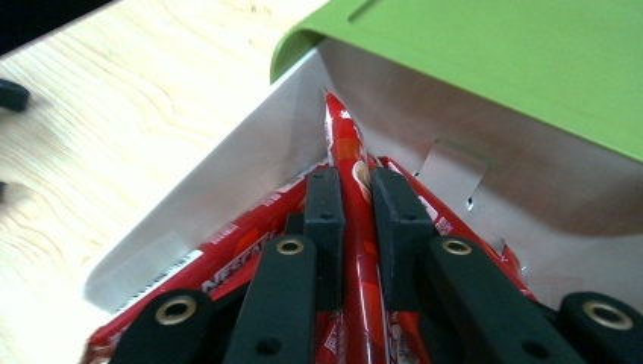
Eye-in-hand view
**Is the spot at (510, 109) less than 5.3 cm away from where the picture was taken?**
nope

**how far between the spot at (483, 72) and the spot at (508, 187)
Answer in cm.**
about 6.0 cm

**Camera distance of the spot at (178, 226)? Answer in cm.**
about 10.7 cm

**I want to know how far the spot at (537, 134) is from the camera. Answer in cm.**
about 11.6 cm

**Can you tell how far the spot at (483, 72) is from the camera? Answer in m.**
about 0.106 m

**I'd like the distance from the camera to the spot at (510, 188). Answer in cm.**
about 14.2 cm

